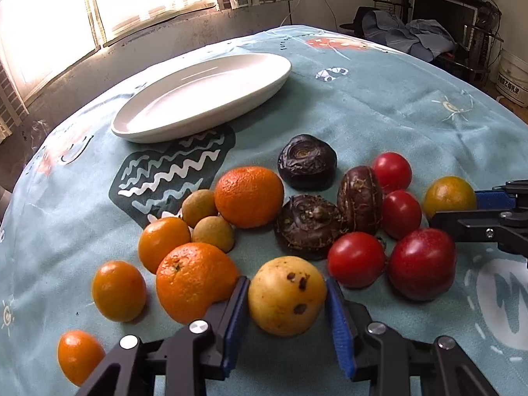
Grasp planning: width of the yellow spotted fruit @ (x=286, y=295)?
1.4 inches

So how far is the yellow spotted fruit @ (x=286, y=295) from the teal tablecloth @ (x=384, y=104)?
9.6 inches

Depth estimate for the white oval plate @ (x=204, y=95), please.
11.4 inches

